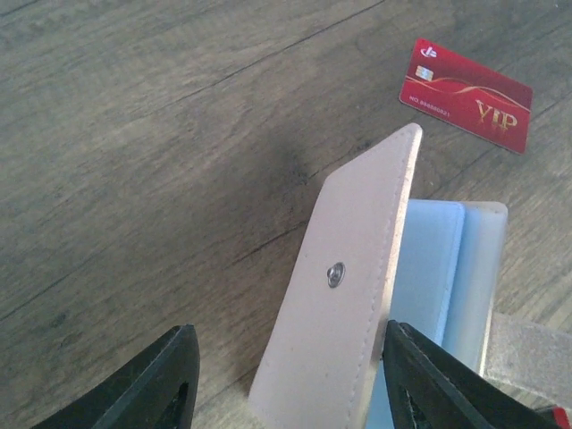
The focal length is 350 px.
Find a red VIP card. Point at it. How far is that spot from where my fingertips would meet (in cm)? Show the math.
Where the fingertips would meet: at (291, 345), depth ≈ 9.5 cm
Red VIP card: at (450, 87), depth ≈ 21.9 cm
Ahead = object depth − fingertip depth = 21.9 − 9.5 = 12.4 cm
Right of the fingertips ≈ 10.1 cm
Down from the fingertips ≈ -11.7 cm
Distance = √(ahead² + right² + down²) = √(12.4² + 10.1² + (-11.7)²) = 19.8 cm
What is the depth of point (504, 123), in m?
0.22
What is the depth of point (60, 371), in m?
0.14
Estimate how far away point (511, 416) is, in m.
0.05
